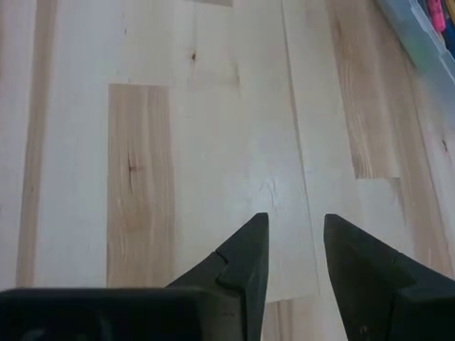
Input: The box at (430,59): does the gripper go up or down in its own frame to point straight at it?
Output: Shift up.
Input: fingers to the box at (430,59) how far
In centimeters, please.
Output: The box at (430,59) is 24.5 centimetres away.
